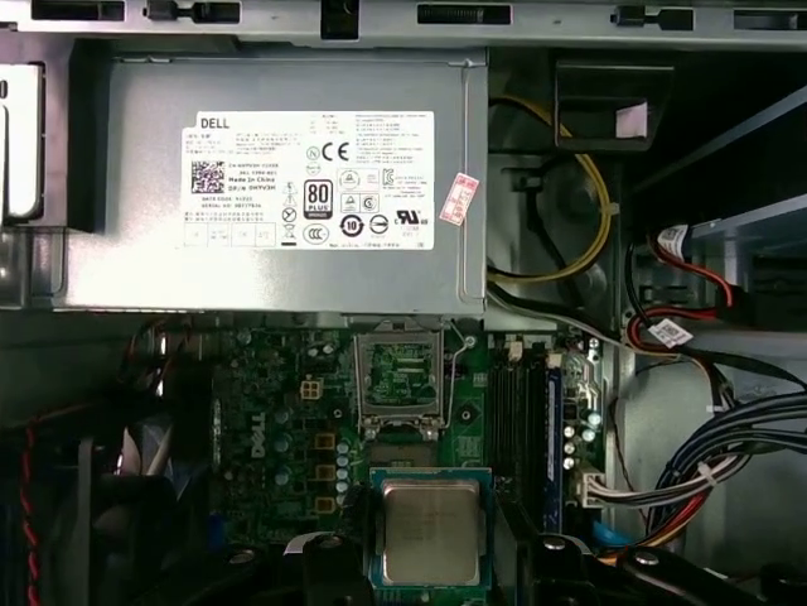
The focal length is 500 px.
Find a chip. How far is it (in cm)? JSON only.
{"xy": [431, 532], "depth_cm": 15.1}
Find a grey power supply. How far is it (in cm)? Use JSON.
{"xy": [279, 177], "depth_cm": 15.3}
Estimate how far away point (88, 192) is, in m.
0.149
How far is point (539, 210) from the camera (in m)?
0.306
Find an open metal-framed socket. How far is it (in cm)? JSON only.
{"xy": [404, 380], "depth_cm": 29.3}
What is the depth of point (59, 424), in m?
0.166
